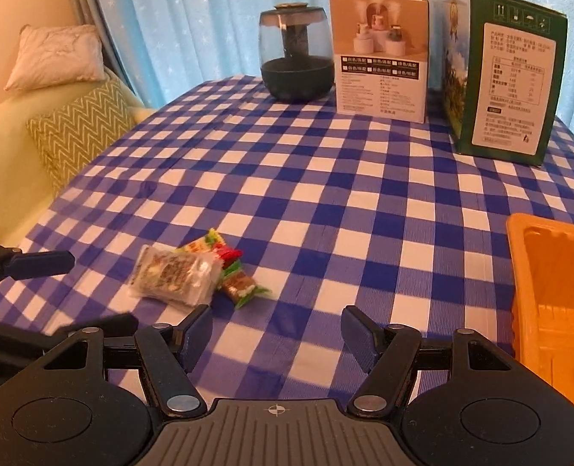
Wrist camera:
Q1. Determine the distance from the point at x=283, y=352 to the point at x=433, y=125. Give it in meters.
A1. 0.38 m

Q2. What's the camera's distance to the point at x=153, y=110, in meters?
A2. 1.16 m

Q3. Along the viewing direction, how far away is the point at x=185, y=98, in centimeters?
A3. 62 cm

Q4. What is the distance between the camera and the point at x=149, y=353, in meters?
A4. 0.07 m

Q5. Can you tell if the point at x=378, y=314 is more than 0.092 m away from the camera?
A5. yep

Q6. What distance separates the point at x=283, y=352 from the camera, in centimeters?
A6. 21 cm

